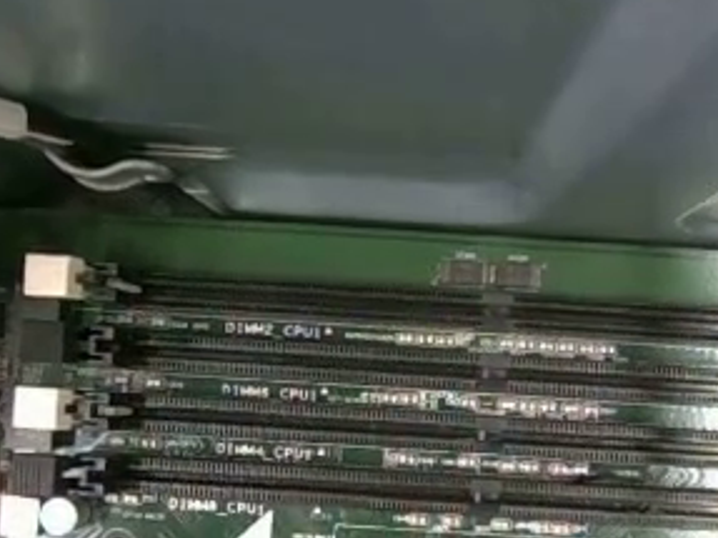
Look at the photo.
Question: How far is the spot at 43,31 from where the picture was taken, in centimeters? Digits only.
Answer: 10.6

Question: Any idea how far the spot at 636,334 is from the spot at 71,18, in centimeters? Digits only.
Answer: 10.5

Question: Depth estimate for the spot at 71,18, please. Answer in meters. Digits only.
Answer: 0.103

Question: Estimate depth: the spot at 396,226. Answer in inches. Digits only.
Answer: 6.8

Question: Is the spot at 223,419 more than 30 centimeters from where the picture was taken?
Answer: no

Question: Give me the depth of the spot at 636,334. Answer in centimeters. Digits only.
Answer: 16.6

